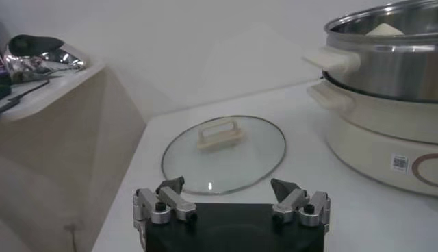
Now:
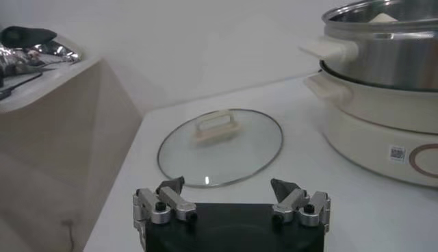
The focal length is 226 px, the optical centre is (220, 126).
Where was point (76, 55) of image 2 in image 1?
[81, 63]
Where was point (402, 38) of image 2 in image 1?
[403, 50]
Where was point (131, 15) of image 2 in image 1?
[136, 23]
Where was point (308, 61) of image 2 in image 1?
[309, 69]
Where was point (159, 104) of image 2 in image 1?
[162, 110]
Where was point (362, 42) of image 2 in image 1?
[363, 53]
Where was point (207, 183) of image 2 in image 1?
[210, 189]
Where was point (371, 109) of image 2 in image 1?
[373, 118]
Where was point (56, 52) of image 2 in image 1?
[62, 60]
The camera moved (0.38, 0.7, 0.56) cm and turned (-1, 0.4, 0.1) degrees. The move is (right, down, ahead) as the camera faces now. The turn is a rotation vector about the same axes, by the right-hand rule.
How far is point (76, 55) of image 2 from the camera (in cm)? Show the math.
In image 1: (81, 63)
Lens distortion: small
With the camera's turn undone = (81, 63) rotated by (1, -0.4, -0.1) degrees = (78, 59)
Shift in y = 59 - 55 = 4 px, too small to triangulate
Depth by eye ≈ 58.6 cm
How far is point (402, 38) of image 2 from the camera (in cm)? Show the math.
In image 1: (403, 50)
Lens distortion: small
With the camera's turn undone = (403, 50) rotated by (1, -0.4, -0.1) degrees = (401, 46)
Shift in y = 46 - 38 = 8 px, too small to triangulate
Depth by eye ≈ 23.3 cm
